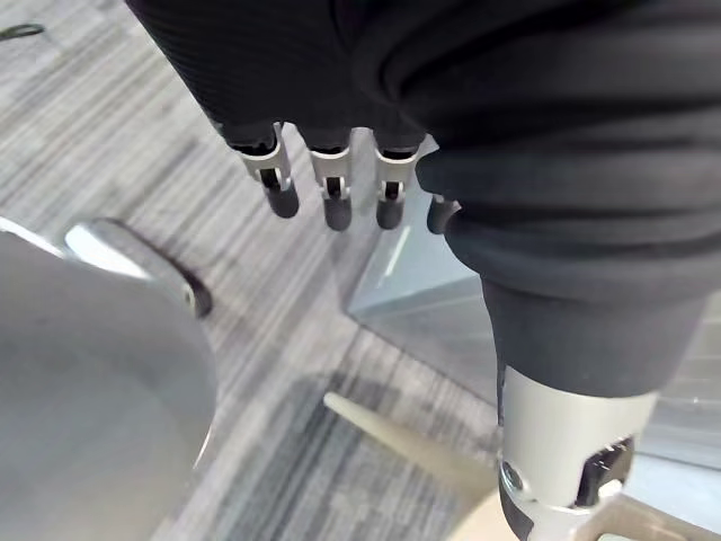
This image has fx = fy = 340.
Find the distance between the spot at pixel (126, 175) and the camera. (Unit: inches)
20.5 in
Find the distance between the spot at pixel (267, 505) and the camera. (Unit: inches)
20.9 in
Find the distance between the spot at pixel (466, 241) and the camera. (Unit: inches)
2.9 in
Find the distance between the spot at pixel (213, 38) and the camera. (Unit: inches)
2.9 in
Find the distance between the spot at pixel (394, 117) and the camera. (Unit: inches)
4.0 in
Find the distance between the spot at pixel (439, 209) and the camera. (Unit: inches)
5.3 in
